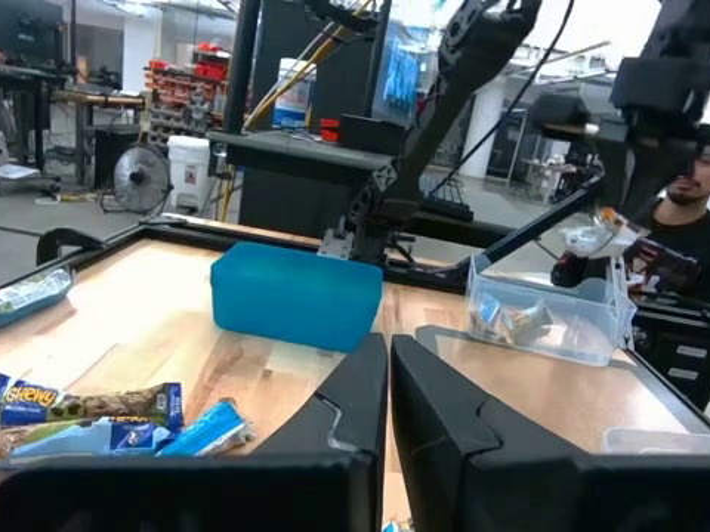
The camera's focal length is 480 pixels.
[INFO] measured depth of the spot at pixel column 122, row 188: 3408 mm.
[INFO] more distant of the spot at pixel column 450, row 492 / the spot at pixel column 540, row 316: The spot at pixel column 540, row 316.
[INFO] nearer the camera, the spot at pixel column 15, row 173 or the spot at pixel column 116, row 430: The spot at pixel column 116, row 430.
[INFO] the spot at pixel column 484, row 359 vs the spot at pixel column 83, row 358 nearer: The spot at pixel column 83, row 358.
